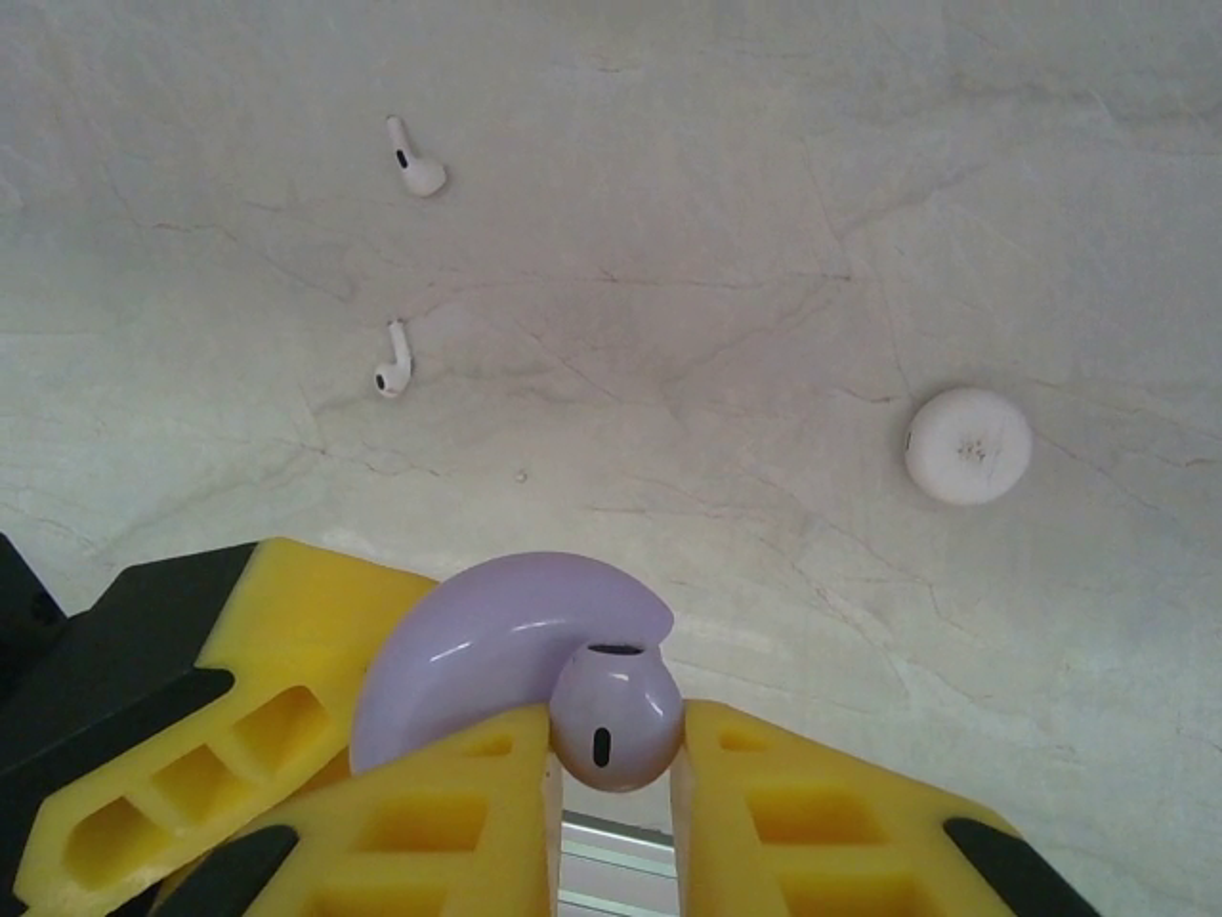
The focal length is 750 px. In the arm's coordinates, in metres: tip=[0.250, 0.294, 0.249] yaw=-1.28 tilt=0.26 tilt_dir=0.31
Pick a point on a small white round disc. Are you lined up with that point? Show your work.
Small white round disc: pixel (969, 438)
Spot straight below the gripper: (614, 744)
Offset right in the image ≈ 0.144 m
Offset up in the image ≈ 0.002 m
Image right, in the arm's axes = (cos(yaw), sin(yaw)) = (cos(-1.28), sin(-1.28)) = (0.287, -0.958)
Image up, in the arm's axes = (-sin(yaw), cos(yaw)) = (0.958, 0.287)
Move = offset right × image right + offset up × image up = 0.144 × (0.287, -0.958) + 0.002 × (0.958, 0.287) = (0.043, -0.137) m
Target = tip + move = (0.250, 0.294) + (0.043, -0.137) = (0.293, 0.157) m
Length of the move = √(0.043² + (-0.137)²) = 0.144 m
Lined up (within 0.02 m)? 0.144 ≥ 0.02, so no
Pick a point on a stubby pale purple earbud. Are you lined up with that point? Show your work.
Stubby pale purple earbud: pixel (617, 702)
Spot straight below the gripper: (614, 744)
Offset right in the image ≈ 0.001 m
Offset up in the image ≈ 0.010 m
Image right, in the arm's axes = (cos(yaw), sin(yaw)) = (cos(-1.28), sin(-1.28)) = (0.287, -0.958)
Image up, in the arm's axes = (-sin(yaw), cos(yaw)) = (0.958, 0.287)
Move = offset right × image right + offset up × image up = 0.001 × (0.287, -0.958) + 0.010 × (0.958, 0.287) = (0.010, 0.002) m
Target = tip + move = (0.250, 0.294) + (0.010, 0.002) = (0.260, 0.296) m
Length of the move = √(0.010² + 0.002²) = 0.010 m
Lined up (within 0.02 m)? 0.010 < 0.02, so yes
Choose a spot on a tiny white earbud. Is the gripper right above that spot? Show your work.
Tiny white earbud: pixel (422, 172)
Spot straight below the gripper: (614, 744)
Offset right in the image ≈ -0.073 m
Offset up in the image ≈ 0.108 m
Image right, in the arm's axes = (cos(yaw), sin(yaw)) = (cos(-1.28), sin(-1.28)) = (0.287, -0.958)
Image up, in the arm's axes = (-sin(yaw), cos(yaw)) = (0.958, 0.287)
Move = offset right × image right + offset up × image up = -0.073 × (0.287, -0.958) + 0.108 × (0.958, 0.287) = (0.083, 0.101) m
Target = tip + move = (0.250, 0.294) + (0.083, 0.101) = (0.333, 0.395) m
Length of the move = √(0.083² + 0.101²) = 0.131 m
Lined up (within 0.02 m)? 0.131 ≥ 0.02, so no
